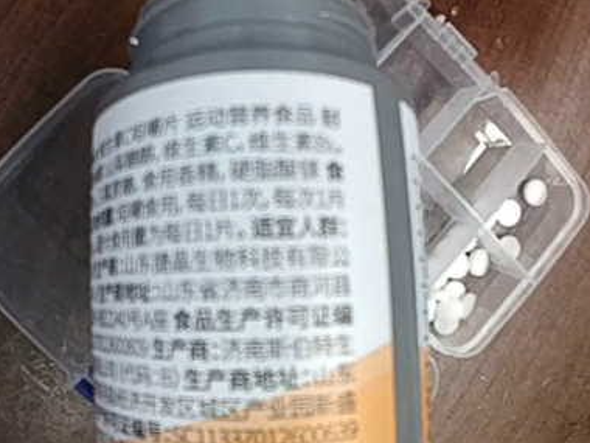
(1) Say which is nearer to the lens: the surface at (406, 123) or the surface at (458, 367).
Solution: surface at (406, 123)
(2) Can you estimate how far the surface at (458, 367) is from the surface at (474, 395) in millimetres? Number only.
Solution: 13
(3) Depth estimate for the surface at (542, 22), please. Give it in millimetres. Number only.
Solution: 151
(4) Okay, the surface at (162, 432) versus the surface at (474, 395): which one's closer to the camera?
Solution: surface at (162, 432)
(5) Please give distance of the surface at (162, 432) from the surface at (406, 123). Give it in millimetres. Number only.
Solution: 50
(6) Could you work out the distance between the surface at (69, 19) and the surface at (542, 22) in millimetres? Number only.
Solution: 149
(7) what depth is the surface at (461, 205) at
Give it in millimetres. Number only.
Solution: 141
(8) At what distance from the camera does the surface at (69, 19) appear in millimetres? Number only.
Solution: 133
